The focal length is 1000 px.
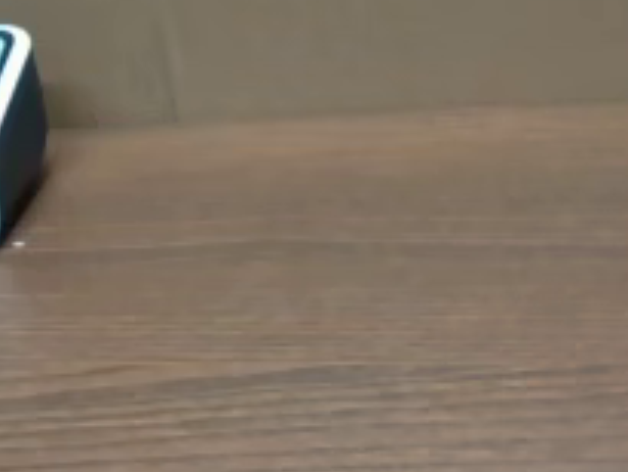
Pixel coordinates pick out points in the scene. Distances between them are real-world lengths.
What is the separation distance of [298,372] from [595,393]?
0.115m

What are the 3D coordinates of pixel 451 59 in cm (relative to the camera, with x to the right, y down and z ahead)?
(8.3, -10.8, 61.0)

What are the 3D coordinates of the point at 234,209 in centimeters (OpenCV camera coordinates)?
(-4.4, -1.5, 53.8)

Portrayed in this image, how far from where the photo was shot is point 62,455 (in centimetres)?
38.2

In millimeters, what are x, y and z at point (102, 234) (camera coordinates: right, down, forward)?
(-114, -1, 527)

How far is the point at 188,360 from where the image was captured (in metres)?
0.427

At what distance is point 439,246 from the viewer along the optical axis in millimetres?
489

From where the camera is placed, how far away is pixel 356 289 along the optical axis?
1.521 ft

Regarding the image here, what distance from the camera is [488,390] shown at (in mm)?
396

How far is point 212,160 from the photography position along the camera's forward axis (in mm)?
595

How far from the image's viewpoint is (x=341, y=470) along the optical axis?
1.198 ft

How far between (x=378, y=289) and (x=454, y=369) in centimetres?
6.7

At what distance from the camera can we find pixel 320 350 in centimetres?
42.7

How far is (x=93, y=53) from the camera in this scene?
63.2cm
